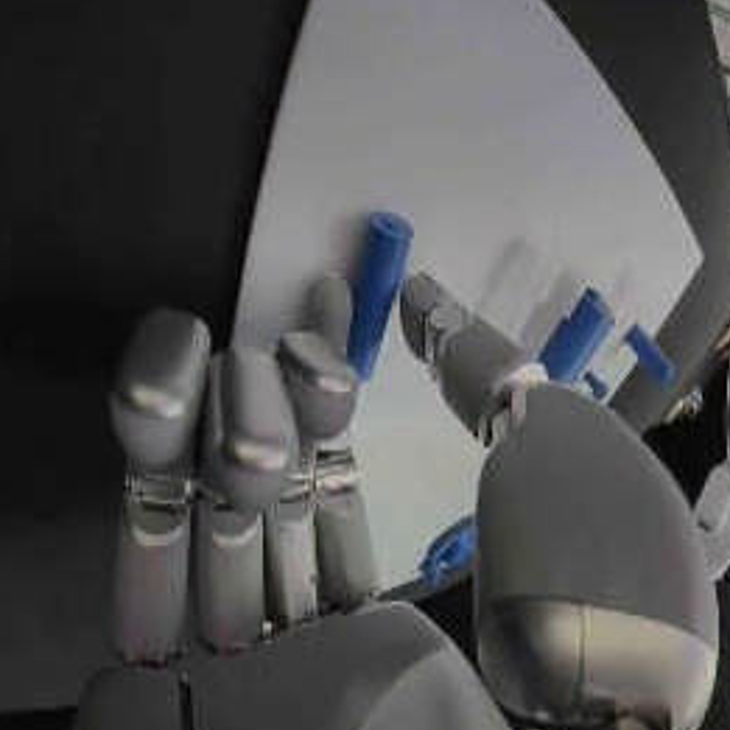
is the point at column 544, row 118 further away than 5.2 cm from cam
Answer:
Yes.
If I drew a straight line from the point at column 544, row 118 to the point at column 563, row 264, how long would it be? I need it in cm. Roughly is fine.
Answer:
About 7 cm.
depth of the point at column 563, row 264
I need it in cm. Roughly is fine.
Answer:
About 18 cm.
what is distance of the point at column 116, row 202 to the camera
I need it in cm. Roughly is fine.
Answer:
About 9 cm.
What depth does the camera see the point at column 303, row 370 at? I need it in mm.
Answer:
About 84 mm.
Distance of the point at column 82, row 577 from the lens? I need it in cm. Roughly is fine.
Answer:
About 16 cm.
